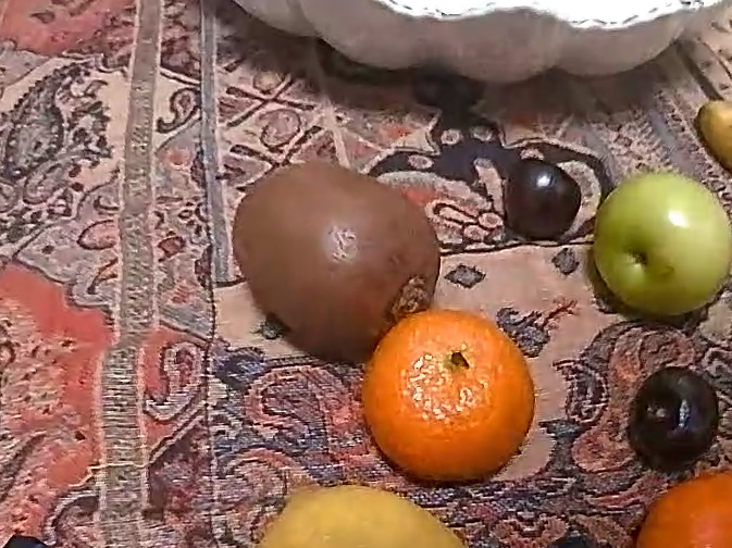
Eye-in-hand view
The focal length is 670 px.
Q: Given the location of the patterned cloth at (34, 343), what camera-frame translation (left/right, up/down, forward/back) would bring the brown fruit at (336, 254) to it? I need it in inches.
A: left 4.1, down 0.9 and forward 1.9
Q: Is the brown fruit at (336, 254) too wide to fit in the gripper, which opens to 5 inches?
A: No
